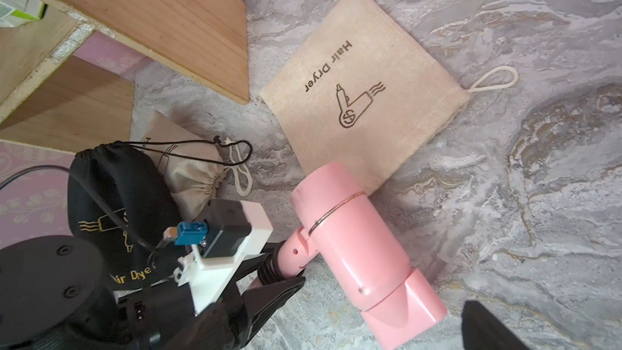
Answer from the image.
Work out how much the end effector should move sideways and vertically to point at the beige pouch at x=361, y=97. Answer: 0.026 m to the right / 0.007 m up.
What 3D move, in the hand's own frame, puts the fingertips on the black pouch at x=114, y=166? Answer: 0.310 m to the left / 0.074 m down / 0.259 m forward.
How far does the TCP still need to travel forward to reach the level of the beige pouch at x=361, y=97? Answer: 0.288 m.
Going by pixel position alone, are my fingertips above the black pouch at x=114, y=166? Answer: No.
